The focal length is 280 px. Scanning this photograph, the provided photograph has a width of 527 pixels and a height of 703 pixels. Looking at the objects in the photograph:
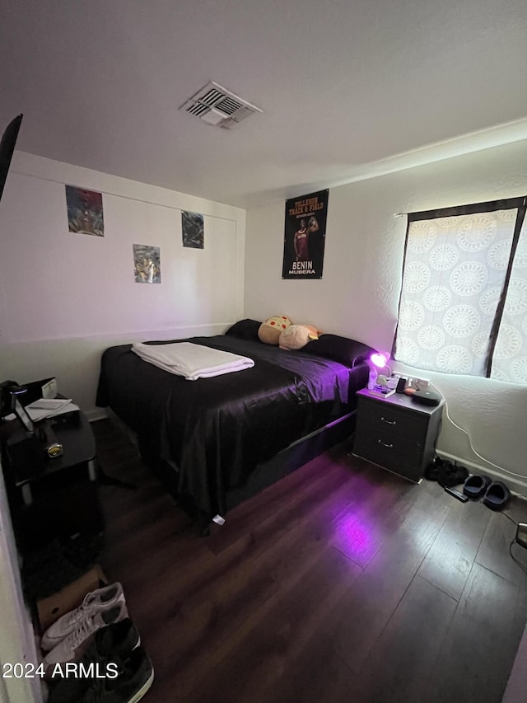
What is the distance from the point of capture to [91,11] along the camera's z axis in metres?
1.07

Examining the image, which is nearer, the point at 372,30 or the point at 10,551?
the point at 10,551

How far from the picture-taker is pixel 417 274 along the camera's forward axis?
7.52 ft

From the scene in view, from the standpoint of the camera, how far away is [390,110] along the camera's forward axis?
5.24ft

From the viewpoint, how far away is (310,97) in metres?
1.51

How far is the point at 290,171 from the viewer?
2484 millimetres

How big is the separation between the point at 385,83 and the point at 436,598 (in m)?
2.49

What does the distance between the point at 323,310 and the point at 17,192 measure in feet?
9.50

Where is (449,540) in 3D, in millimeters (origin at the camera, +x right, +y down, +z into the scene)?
(1069, 1086, 1609)

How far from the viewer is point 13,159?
2.21m

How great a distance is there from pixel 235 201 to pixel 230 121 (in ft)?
5.73

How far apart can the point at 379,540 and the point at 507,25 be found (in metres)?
2.39

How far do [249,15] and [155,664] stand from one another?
8.04 feet

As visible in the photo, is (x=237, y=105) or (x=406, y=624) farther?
(x=237, y=105)

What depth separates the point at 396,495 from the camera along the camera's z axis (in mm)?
1948

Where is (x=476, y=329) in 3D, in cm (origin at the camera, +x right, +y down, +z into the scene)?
(156, -16, 205)

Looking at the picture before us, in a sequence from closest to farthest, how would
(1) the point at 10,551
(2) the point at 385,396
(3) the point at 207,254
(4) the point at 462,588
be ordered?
(1) the point at 10,551 < (4) the point at 462,588 < (2) the point at 385,396 < (3) the point at 207,254

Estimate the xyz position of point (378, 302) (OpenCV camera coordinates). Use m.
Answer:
(1.08, -0.46, 2.63)

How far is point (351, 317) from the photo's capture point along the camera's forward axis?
286 cm

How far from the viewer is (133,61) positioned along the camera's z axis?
1304 mm

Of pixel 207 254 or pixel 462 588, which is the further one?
pixel 207 254

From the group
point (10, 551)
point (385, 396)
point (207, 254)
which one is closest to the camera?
point (10, 551)

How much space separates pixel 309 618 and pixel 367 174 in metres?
3.15
